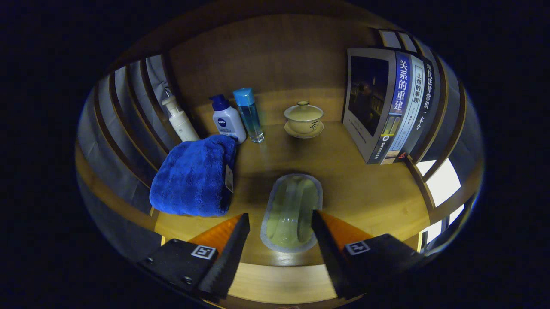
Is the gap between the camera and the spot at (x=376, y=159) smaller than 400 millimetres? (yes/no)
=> yes
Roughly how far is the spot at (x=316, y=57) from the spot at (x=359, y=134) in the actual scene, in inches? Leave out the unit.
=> 8.8
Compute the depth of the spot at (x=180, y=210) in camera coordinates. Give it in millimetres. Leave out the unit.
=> 154
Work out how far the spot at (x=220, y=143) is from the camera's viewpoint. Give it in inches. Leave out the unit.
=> 9.8
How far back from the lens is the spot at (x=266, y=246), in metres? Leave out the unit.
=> 0.140
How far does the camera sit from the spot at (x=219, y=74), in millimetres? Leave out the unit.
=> 267
